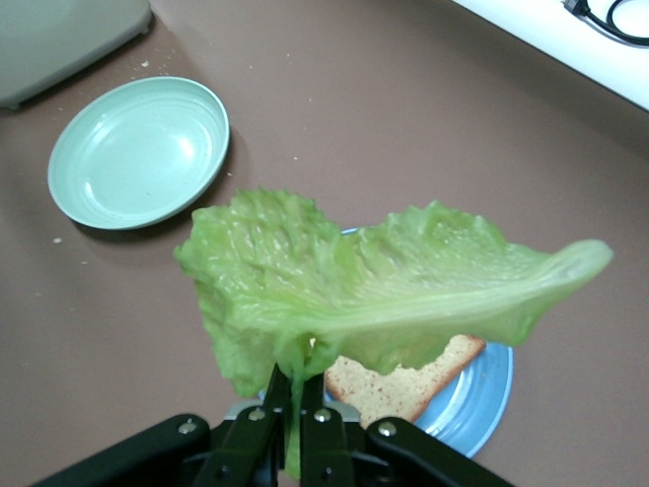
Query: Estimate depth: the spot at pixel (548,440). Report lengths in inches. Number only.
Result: 11.4
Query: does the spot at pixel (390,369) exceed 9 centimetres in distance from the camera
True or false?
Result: True
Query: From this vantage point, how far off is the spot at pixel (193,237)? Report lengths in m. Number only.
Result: 0.161
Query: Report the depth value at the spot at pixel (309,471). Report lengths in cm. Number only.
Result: 8.9
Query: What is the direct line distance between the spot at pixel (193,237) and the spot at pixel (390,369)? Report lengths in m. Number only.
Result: 0.094
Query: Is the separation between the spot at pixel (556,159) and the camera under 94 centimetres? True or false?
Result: True
